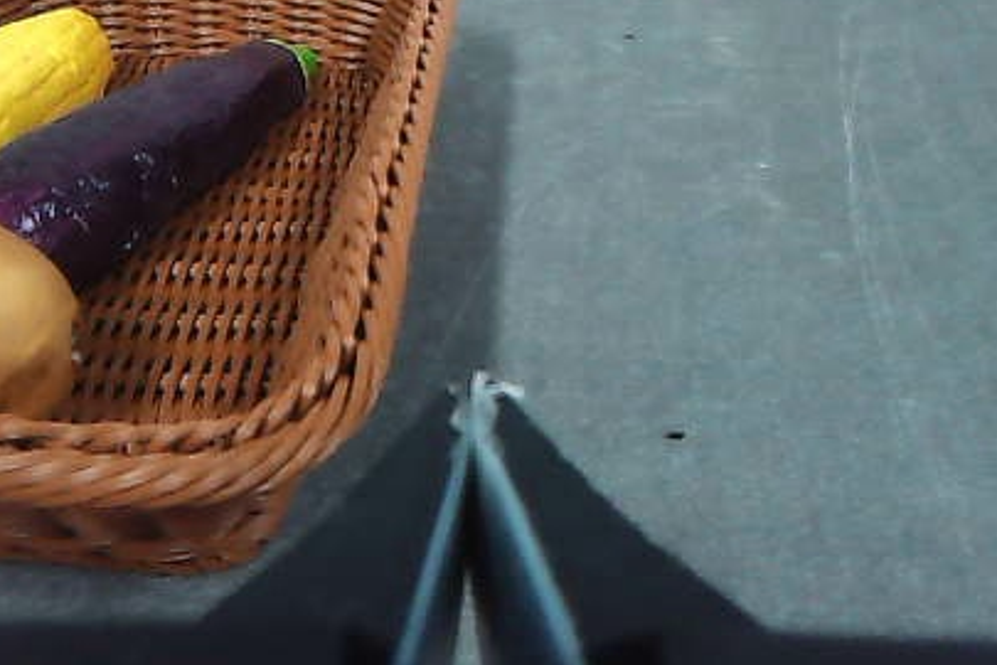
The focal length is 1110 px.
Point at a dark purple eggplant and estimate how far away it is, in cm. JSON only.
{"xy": [139, 156], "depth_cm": 31.0}
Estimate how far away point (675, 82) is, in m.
0.46
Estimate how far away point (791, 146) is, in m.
0.41
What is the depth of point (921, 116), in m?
0.43
